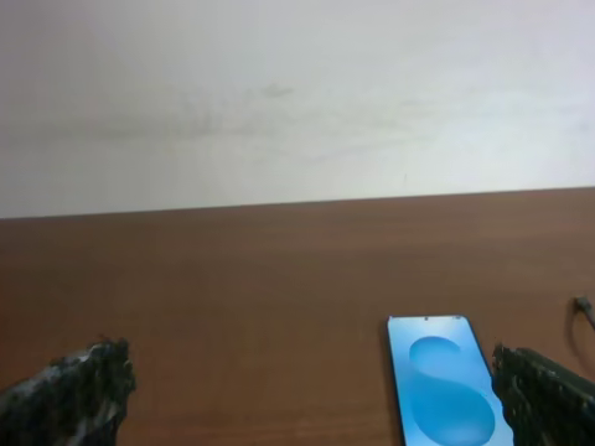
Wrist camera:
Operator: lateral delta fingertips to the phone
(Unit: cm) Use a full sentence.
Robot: Taken left-right from the claw, the phone is located 9.3 cm right.
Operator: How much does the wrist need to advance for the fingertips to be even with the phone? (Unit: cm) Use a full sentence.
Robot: The fingertips would draw level with the phone after a forward move of 13.4 cm.
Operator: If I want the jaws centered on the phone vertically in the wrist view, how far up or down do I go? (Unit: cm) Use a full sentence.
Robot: Looking through the wrist camera, the vertical separation between the gripper's forward line and the phone is 17.4 cm down.
